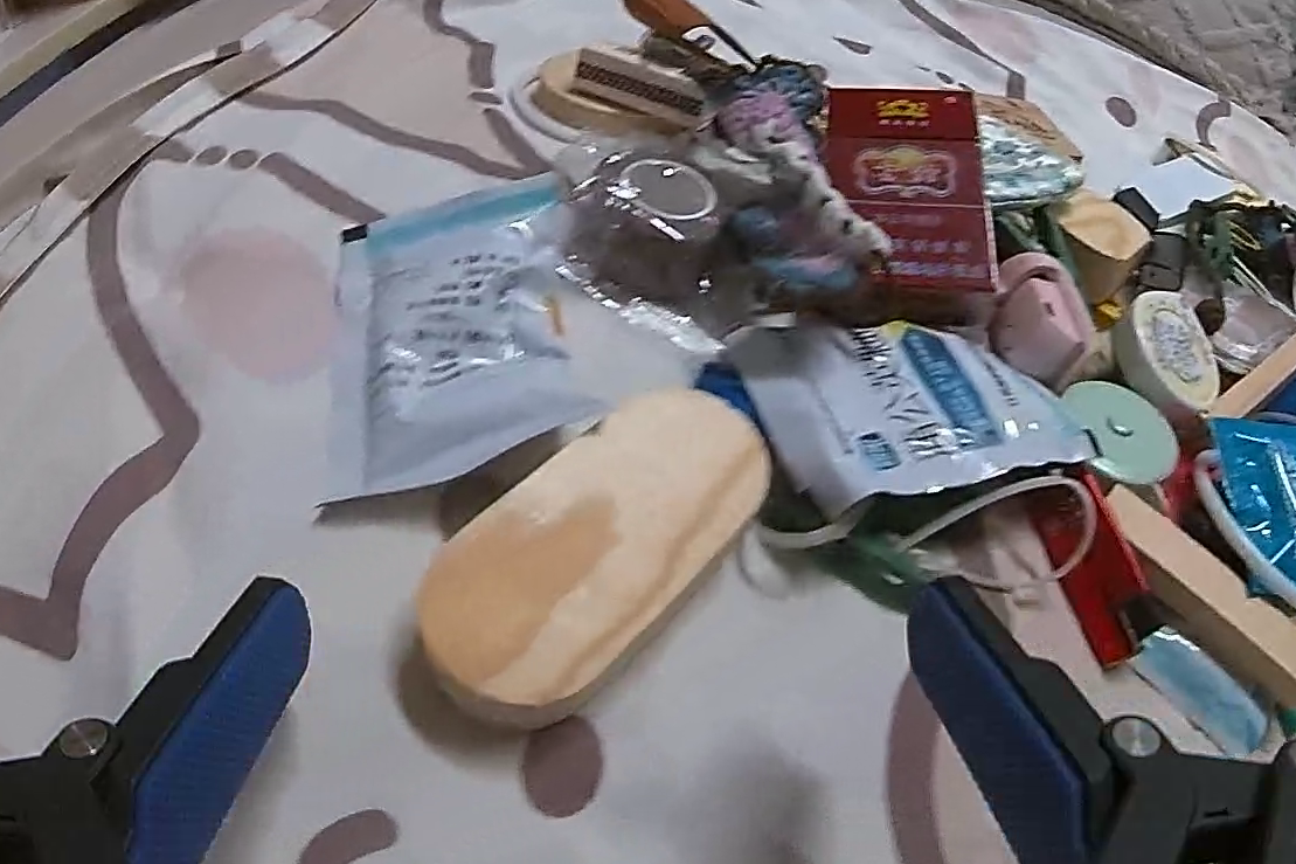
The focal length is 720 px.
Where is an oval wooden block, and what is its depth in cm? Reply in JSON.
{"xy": [581, 560], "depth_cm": 13.0}
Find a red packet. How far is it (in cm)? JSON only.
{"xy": [899, 149], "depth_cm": 21.4}
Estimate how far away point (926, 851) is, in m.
0.114
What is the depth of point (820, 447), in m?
0.158
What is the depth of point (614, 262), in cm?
20.5
